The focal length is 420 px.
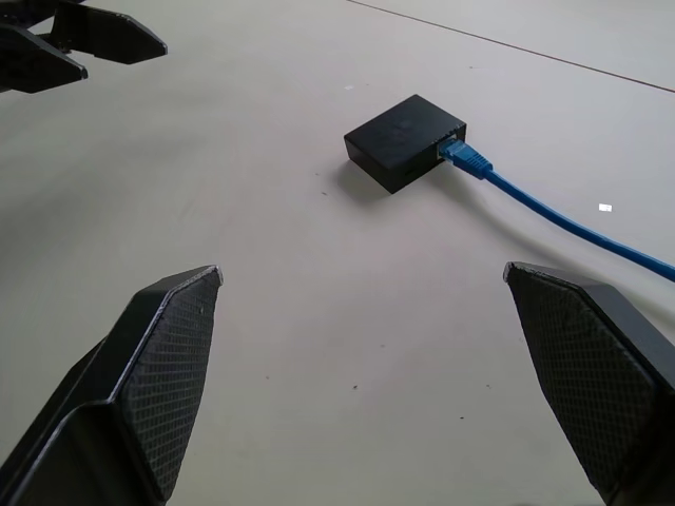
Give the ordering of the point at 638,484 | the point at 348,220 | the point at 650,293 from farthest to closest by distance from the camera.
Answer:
the point at 348,220
the point at 650,293
the point at 638,484

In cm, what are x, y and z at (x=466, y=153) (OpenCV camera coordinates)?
(7.3, -5.4, 22.5)

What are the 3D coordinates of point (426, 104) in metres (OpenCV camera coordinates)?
(0.057, -0.090, 0.250)

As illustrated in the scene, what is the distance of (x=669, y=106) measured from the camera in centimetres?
22.8

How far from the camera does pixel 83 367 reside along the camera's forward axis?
0.199ft

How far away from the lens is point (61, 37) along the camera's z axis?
0.257 metres

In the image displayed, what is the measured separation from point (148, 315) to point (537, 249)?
0.178 m

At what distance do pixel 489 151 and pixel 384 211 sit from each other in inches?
2.88

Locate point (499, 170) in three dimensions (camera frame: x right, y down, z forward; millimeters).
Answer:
(94, -46, 230)

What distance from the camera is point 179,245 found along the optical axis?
24.8 cm

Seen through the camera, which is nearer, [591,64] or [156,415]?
[156,415]

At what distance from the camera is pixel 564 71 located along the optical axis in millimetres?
266

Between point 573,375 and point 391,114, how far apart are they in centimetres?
20.8

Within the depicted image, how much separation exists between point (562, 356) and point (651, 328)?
0.016 meters

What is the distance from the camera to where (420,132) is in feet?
0.780

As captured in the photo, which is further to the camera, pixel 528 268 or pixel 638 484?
pixel 528 268

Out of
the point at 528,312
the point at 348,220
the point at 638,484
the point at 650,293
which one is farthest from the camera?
the point at 348,220

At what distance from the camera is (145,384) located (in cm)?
6.2

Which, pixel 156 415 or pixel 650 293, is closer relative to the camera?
pixel 156 415

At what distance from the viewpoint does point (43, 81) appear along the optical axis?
8.31 inches

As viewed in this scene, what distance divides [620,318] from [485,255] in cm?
13.5

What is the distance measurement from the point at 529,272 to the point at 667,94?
0.748ft

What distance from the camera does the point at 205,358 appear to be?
8.7cm
